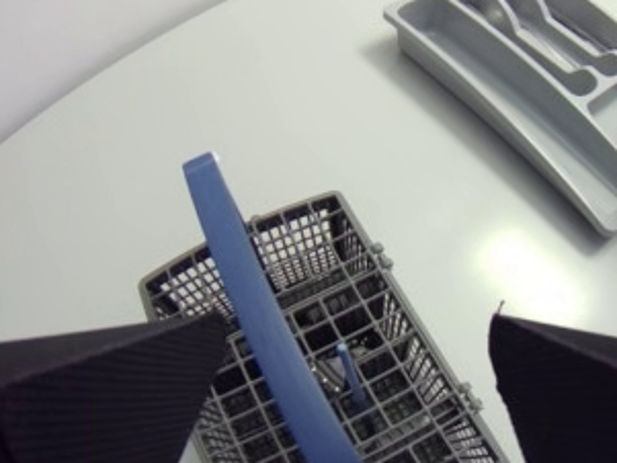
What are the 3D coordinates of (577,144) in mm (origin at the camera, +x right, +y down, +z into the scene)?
(289, -93, 436)

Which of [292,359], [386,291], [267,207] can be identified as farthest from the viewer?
[267,207]

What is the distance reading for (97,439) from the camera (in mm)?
61

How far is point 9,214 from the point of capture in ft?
1.622

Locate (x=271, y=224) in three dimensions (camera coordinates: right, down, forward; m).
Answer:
(-0.025, -0.005, 0.308)

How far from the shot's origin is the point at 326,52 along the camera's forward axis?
1.817ft

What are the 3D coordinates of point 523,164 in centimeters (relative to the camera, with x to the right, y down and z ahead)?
(22.2, -6.8, 44.1)

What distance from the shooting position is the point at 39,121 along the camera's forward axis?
565mm

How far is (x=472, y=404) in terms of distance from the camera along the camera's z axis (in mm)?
230

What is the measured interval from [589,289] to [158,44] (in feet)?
2.042

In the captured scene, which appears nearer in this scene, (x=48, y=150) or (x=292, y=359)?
(x=292, y=359)

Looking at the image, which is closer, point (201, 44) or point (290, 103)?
point (290, 103)

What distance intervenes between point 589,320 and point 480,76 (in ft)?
1.017

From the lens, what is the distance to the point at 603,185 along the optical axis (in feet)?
1.362

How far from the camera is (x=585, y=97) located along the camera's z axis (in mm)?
419

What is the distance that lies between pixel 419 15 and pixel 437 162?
213 mm

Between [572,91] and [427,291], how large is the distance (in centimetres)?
31.1

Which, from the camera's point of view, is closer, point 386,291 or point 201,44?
point 386,291

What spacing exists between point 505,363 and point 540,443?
2.2 centimetres

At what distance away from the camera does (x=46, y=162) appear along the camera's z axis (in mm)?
524

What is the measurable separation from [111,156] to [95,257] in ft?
0.429

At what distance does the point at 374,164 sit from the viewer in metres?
0.461

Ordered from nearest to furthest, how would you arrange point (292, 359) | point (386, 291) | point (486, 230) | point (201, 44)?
point (292, 359) < point (386, 291) < point (486, 230) < point (201, 44)
